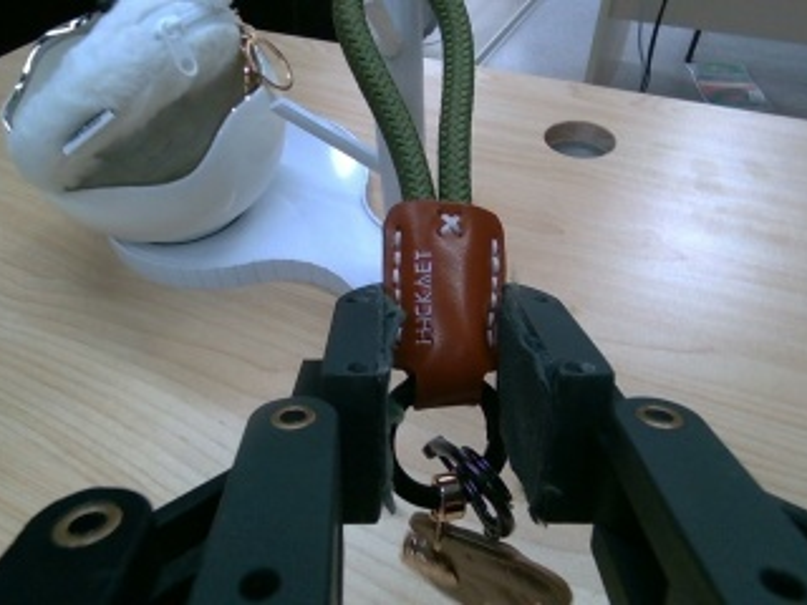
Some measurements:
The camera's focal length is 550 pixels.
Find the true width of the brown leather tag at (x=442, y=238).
Maybe 2 cm.
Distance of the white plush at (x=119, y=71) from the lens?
About 21 cm from the camera.
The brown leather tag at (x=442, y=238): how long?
I make the brown leather tag at (x=442, y=238) about 4 cm.
